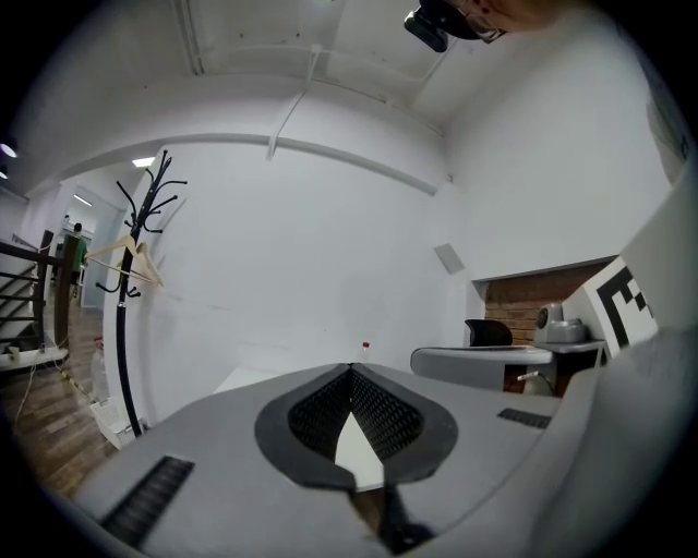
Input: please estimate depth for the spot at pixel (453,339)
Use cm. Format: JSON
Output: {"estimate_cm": 104.0}
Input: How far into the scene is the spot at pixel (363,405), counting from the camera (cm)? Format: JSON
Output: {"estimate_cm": 8.7}
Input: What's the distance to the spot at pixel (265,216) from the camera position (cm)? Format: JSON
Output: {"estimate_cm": 86.5}
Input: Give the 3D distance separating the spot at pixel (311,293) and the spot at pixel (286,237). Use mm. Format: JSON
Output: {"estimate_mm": 352}
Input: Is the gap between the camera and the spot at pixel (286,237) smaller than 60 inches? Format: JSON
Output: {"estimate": true}
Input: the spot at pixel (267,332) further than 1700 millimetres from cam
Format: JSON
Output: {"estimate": false}
